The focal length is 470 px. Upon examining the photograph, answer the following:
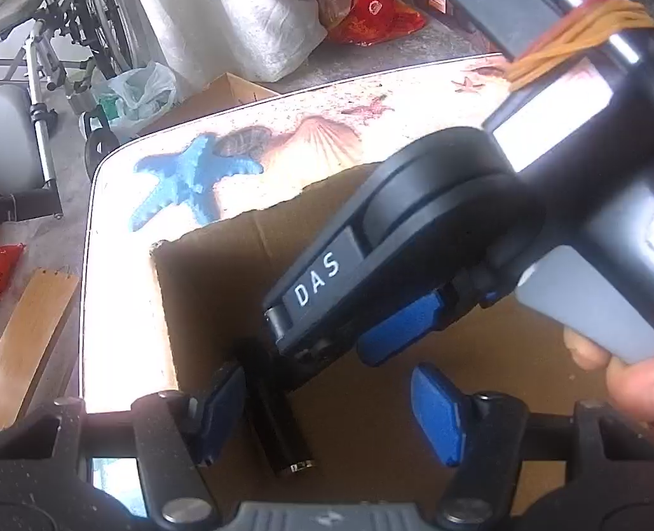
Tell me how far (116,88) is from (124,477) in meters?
1.14

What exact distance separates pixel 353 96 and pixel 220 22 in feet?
2.85

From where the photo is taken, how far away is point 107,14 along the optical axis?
109.9 centimetres

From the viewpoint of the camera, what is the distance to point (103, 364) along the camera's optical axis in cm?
29.3

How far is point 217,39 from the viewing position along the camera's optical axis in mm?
1125

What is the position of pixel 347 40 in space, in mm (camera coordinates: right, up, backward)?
(61, 682, -1330)

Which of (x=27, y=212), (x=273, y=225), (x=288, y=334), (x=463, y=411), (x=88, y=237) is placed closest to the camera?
(x=463, y=411)

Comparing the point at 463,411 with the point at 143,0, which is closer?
the point at 463,411

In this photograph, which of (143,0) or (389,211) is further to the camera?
(143,0)

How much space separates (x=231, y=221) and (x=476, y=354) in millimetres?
166

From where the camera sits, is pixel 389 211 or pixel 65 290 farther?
pixel 65 290

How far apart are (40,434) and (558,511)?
90mm

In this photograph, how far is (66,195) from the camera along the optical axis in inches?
44.35

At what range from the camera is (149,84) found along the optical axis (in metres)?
1.09

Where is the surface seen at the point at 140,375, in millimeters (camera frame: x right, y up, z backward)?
(-120, -71, -286)

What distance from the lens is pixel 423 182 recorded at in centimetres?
12.0

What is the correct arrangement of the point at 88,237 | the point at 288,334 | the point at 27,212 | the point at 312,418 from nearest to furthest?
1. the point at 288,334
2. the point at 312,418
3. the point at 88,237
4. the point at 27,212

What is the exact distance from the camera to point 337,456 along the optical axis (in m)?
0.25

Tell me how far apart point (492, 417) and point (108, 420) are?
0.08 meters

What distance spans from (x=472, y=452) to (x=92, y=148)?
3.826ft

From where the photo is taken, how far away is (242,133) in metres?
0.42

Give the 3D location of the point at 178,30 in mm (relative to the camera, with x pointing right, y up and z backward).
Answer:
(-368, 578, -1033)

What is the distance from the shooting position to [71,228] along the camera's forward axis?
1069 millimetres
